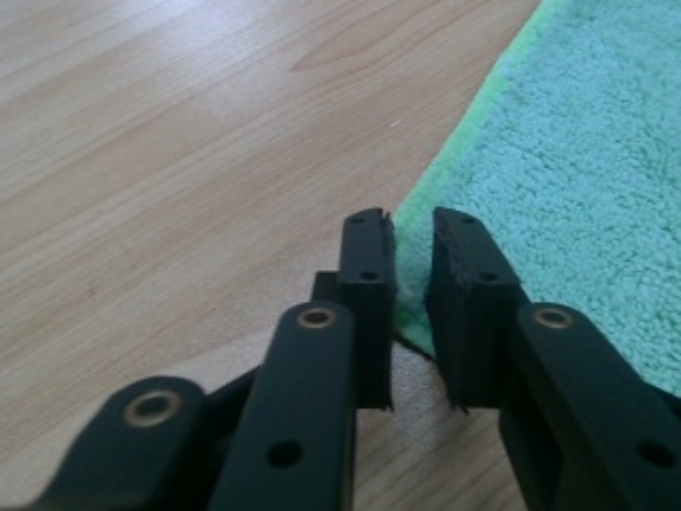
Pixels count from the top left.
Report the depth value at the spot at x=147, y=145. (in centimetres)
13.8 centimetres.
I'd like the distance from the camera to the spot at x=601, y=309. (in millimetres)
About 93 millimetres.
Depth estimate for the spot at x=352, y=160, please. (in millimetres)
129 millimetres or so.
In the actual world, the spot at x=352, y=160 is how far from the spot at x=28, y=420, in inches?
Roughly 3.9 inches in a straight line.
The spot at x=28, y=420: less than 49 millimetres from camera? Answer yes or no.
No.
